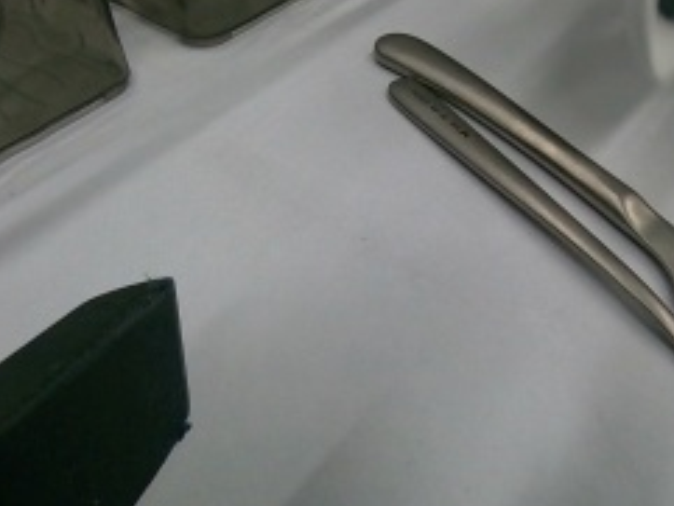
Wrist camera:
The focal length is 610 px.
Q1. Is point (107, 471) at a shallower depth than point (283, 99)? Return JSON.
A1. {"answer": true}

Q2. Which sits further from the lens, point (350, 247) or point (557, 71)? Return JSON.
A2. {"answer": "point (557, 71)"}

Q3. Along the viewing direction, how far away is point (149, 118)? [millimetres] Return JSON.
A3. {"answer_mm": 199}

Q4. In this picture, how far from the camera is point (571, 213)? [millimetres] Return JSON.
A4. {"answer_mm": 167}

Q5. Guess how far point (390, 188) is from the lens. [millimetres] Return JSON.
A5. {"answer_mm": 176}

